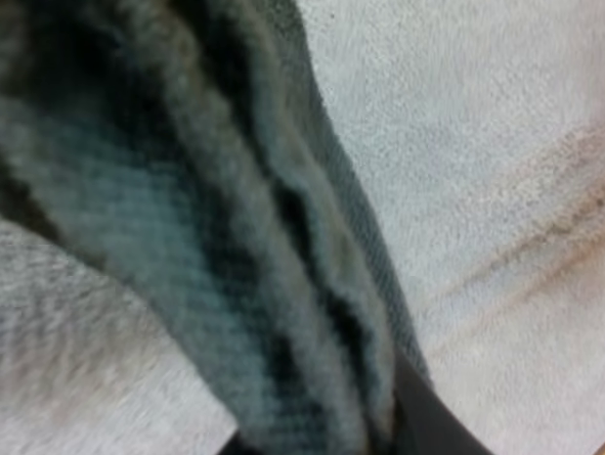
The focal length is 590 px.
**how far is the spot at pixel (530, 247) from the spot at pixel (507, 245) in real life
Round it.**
That's roughly 2 centimetres.

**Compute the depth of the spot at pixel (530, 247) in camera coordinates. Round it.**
That's 34 centimetres.

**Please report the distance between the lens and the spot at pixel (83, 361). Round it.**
Looks like 22 centimetres.

